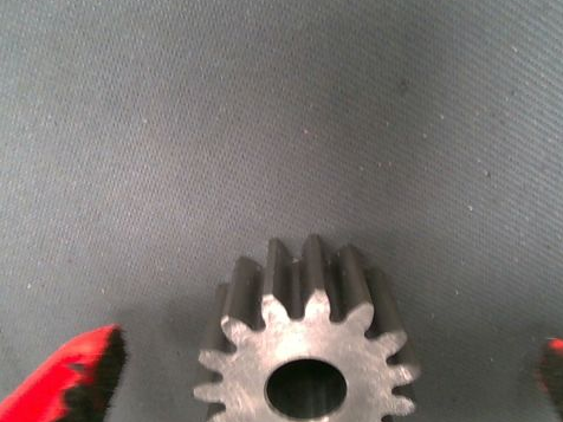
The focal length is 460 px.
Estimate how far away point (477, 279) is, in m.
0.105
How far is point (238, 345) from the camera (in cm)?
8.1
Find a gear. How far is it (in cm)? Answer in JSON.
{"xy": [308, 355], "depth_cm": 8.2}
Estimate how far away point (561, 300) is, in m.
0.107
